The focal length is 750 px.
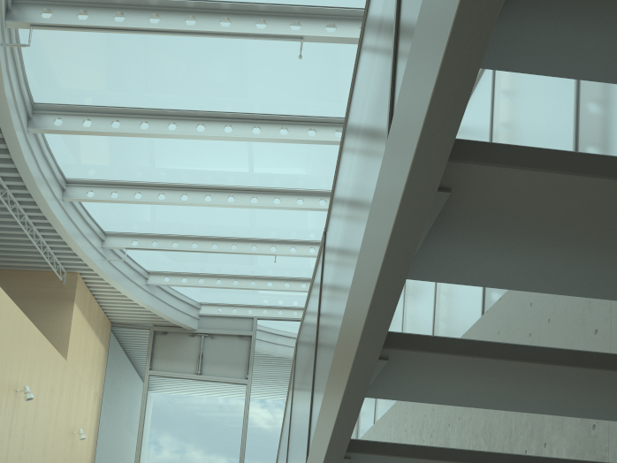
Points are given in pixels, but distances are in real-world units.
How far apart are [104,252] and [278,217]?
2.78m

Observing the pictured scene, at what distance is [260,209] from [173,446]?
5481 millimetres

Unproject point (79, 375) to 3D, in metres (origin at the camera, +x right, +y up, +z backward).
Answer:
(-3.78, -2.30, -12.19)

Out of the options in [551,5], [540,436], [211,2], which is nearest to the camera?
[551,5]

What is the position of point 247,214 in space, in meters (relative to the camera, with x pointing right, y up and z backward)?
(-0.87, 0.22, -11.03)

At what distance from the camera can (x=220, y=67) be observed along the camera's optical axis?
7.93 meters

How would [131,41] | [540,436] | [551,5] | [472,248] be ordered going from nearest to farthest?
[551,5], [472,248], [540,436], [131,41]

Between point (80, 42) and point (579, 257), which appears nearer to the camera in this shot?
point (579, 257)

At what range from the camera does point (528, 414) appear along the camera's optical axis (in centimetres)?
475

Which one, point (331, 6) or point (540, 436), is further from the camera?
point (331, 6)

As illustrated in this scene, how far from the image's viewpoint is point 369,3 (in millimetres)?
2321

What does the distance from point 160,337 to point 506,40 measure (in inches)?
552

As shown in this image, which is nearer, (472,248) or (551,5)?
(551,5)

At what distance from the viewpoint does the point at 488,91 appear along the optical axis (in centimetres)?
727

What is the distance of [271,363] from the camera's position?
14.6 meters

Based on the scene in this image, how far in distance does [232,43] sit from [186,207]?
3634 millimetres

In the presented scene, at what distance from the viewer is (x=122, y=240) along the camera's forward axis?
11.7 meters

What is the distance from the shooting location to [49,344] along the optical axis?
10393 millimetres

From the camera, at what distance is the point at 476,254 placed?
1517 millimetres

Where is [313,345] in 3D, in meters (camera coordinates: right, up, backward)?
(0.02, -0.45, -3.01)

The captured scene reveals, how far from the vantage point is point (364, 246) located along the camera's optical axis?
62.1 inches

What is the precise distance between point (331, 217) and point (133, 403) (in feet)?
40.0

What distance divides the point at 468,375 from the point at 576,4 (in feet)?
2.80
